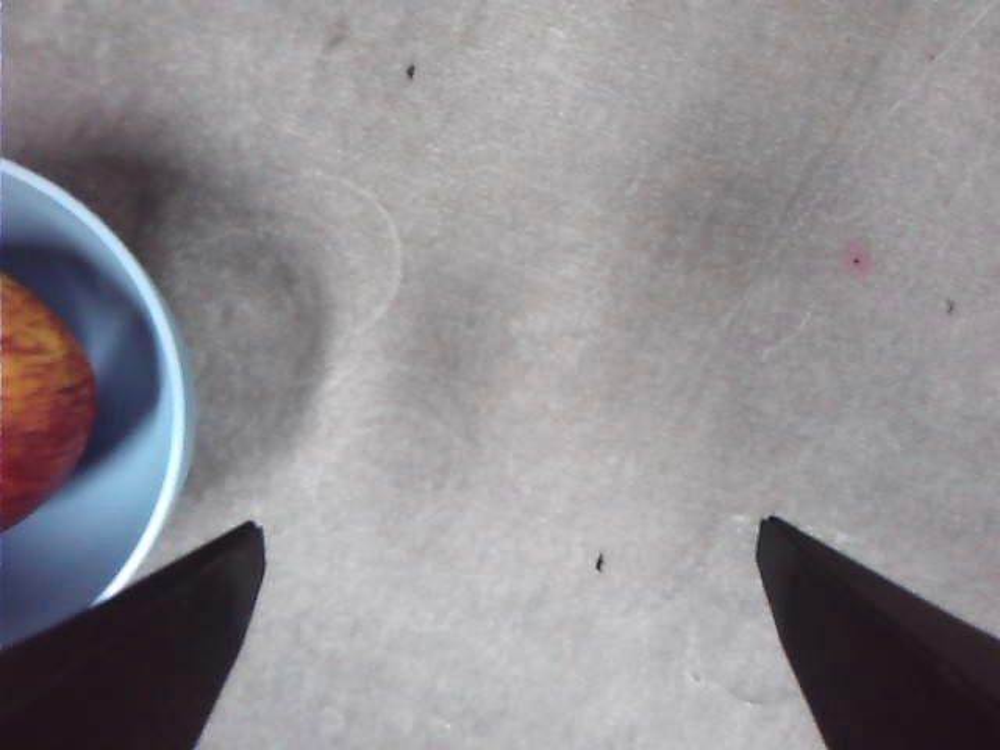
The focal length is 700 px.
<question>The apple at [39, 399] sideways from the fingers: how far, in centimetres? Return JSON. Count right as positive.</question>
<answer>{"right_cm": -10.8}</answer>
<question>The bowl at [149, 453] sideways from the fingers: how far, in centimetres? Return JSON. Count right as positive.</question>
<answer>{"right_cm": -10.1}</answer>
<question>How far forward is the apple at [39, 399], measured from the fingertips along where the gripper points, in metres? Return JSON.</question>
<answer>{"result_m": 0.043}</answer>
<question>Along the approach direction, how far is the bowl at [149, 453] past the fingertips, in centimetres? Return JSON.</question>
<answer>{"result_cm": 7.1}</answer>
